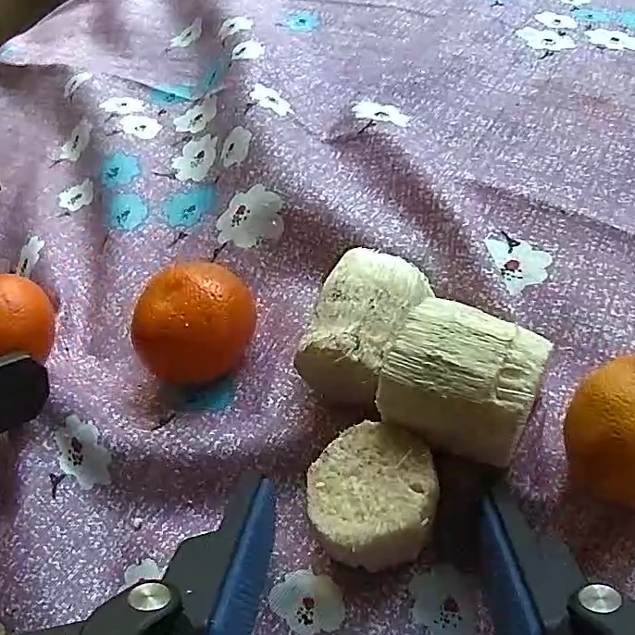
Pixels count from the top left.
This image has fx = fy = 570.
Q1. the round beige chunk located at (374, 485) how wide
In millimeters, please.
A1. It measures about 27 mm.

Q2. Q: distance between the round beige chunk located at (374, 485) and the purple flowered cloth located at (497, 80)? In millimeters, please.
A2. About 179 mm apart.

